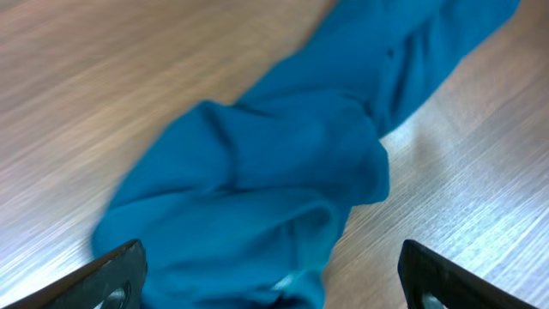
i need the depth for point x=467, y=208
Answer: From the lens, point x=467, y=208 is about 29.9 centimetres away.
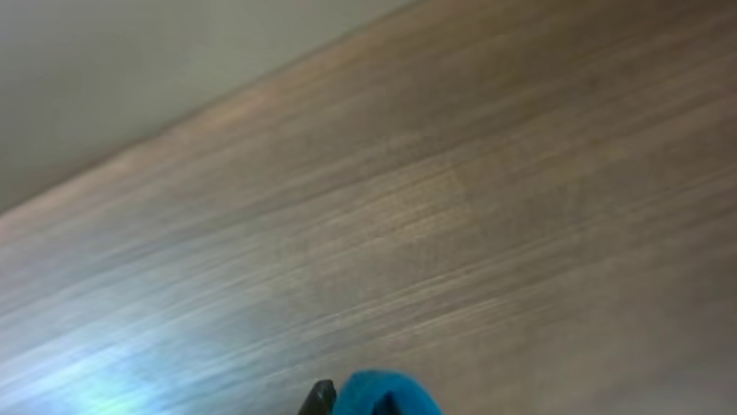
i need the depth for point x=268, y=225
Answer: From the lens, point x=268, y=225 is about 42.2 centimetres away.
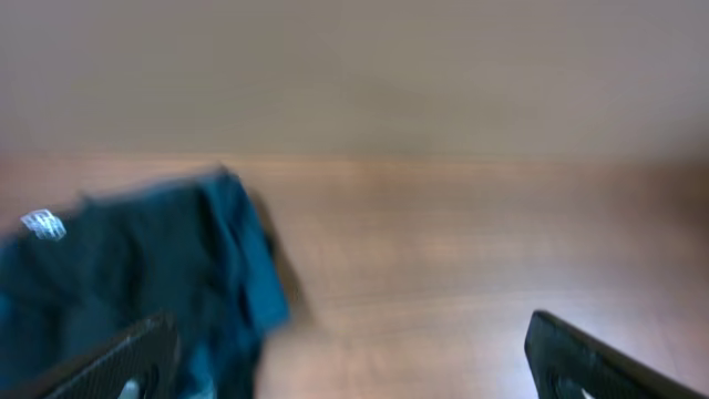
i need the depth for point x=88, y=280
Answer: From the lens, point x=88, y=280 is about 31.7 centimetres away.
